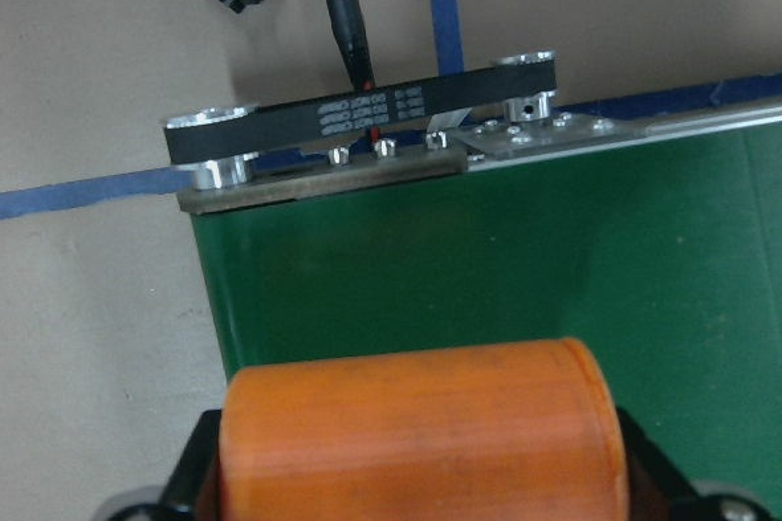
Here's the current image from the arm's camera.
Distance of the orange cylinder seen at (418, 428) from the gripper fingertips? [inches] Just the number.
2.0

